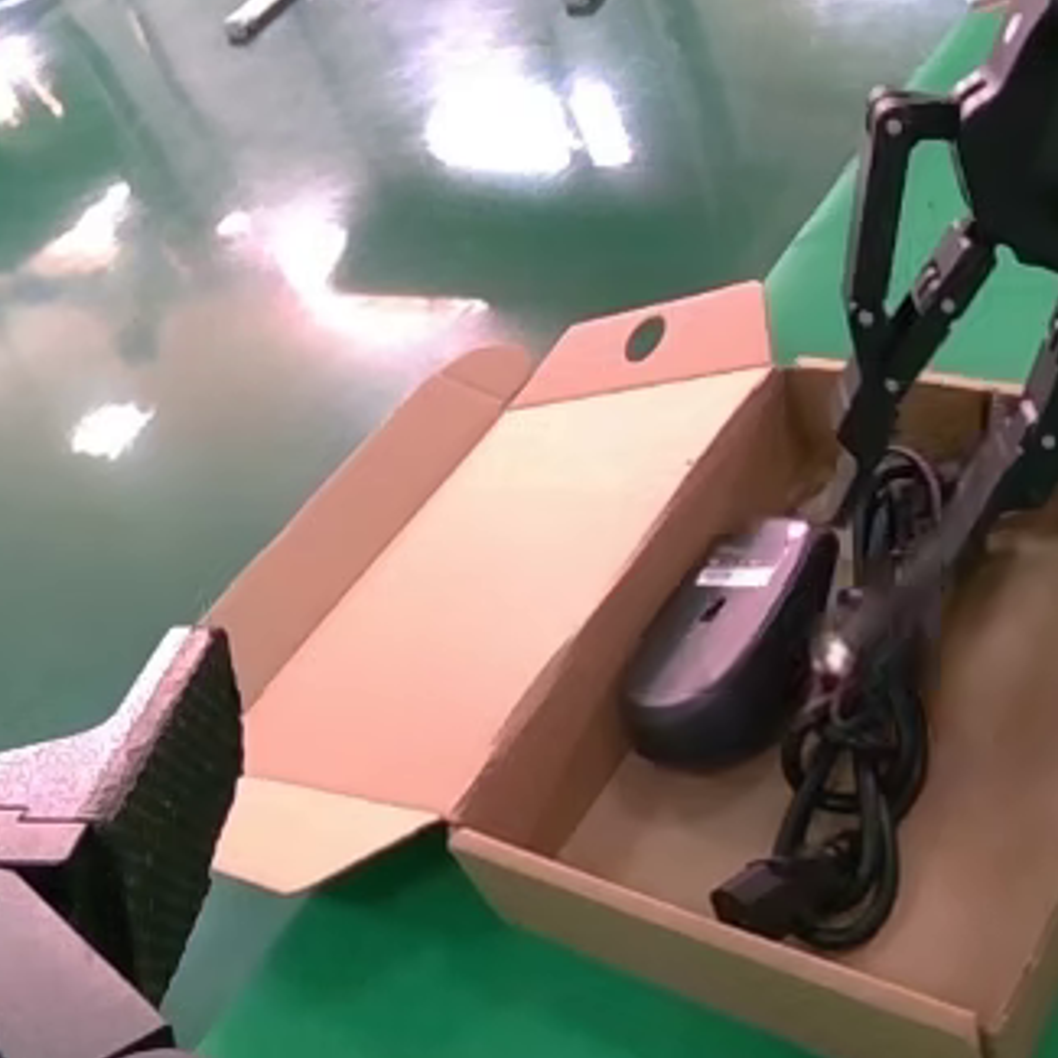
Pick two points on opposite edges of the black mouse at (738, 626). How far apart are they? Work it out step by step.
True span ≈ 10.3 cm
Opposite edges: (669, 766), (793, 519)
Span in the image = √((793 − 669)² + (766 − 519)²) = 276 px
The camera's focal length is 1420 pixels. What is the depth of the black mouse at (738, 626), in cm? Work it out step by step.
Distance from the camera = focal length × true span ÷ span in the image = 1420 × 10.3 ÷ 276 = 53.0 cm
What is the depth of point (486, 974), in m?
0.47
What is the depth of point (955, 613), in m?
0.51
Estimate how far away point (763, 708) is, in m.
0.49
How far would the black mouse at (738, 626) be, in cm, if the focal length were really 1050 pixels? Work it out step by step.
Distance from the camera = focal length × true span ÷ span in the image = 1050 × 10.3 ÷ 276 = 39.2 cm
